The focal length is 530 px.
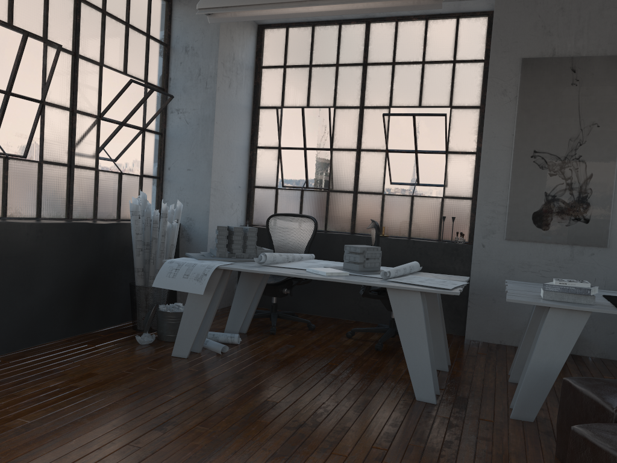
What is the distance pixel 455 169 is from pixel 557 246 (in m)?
1.23

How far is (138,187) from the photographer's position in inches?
207

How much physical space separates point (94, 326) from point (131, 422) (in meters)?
2.00

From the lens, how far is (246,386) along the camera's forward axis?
3321 mm

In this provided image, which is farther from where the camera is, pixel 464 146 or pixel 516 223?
pixel 464 146

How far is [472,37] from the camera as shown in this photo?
528 centimetres

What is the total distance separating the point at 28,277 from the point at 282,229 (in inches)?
92.7

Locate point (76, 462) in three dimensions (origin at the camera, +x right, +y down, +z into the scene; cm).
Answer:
(-97, 90, 223)

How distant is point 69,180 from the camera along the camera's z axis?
4.39 metres

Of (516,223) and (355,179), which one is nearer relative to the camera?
(516,223)

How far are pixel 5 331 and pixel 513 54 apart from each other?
4724mm

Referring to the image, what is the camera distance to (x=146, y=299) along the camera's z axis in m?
4.47

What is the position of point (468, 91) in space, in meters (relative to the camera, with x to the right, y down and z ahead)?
(1.59, -1.53, 5.31)

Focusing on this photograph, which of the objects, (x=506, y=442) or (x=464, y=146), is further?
(x=464, y=146)

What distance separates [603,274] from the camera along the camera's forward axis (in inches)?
184

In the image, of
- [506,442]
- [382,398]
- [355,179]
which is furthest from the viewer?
[355,179]

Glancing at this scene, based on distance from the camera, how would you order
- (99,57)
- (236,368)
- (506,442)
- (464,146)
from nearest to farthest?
(506,442) → (236,368) → (99,57) → (464,146)

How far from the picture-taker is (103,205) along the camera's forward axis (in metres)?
4.80

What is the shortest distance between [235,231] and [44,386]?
5.63 feet

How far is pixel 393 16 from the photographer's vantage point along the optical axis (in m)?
5.50

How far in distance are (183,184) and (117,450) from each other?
11.5 feet

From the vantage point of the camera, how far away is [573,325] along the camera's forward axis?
117 inches

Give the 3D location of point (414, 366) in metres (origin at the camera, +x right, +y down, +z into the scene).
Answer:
(0.65, 0.74, 3.28)
